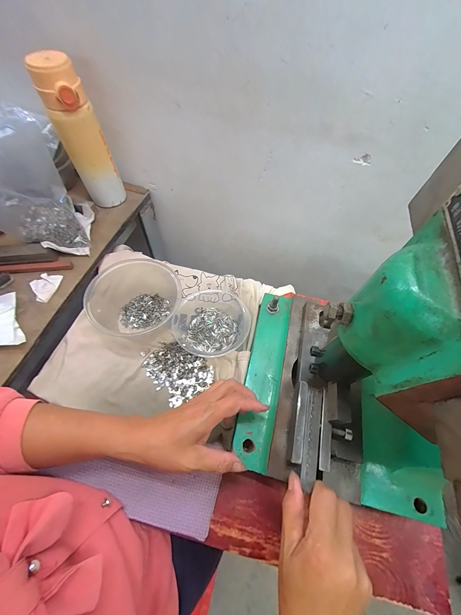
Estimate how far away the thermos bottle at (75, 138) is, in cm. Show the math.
Opposite edges: (42, 50), (115, 206)
Physical span ≈ 30.0 cm
Apparent span = √((115 − 42)² + (206 − 50)²) = 172 px
Focal length ≈ 240 px
Distance from the camera = focal length × physical span / apparent span = 240 × 30.0 / 172 = 41.9 cm
